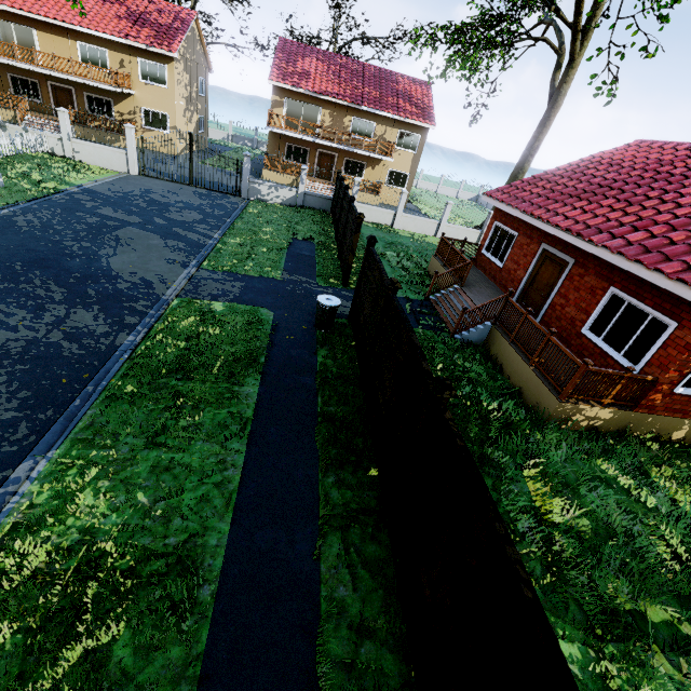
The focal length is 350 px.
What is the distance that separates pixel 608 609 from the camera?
15.8ft

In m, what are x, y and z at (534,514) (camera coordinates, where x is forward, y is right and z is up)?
(5.91, 3.24, -2.89)

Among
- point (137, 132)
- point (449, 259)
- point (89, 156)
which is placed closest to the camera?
point (449, 259)

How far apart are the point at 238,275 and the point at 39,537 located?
28.8ft

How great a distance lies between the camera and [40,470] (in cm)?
499

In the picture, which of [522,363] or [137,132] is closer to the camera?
[522,363]

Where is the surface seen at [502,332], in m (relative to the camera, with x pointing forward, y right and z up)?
(10.32, 4.69, 0.40)

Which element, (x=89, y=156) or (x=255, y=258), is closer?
(x=255, y=258)

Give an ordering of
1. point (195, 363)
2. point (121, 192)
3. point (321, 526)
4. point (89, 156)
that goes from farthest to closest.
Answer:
point (89, 156), point (121, 192), point (195, 363), point (321, 526)

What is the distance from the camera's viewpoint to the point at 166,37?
25.2 metres

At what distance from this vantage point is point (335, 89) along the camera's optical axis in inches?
1071

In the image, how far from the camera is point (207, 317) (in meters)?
9.15

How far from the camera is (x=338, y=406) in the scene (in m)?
7.23

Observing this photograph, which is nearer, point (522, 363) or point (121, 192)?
point (522, 363)

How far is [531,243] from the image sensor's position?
40.9 ft

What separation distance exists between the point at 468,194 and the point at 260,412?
52896mm

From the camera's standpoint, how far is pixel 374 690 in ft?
11.9

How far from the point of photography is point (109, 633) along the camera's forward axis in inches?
142

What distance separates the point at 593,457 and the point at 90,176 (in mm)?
24291

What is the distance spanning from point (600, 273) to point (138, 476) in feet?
38.3

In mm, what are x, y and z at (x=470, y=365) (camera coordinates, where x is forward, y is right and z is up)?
(9656, 3485, -558)

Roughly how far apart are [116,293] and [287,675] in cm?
929

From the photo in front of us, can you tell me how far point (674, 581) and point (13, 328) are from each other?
12.7 meters
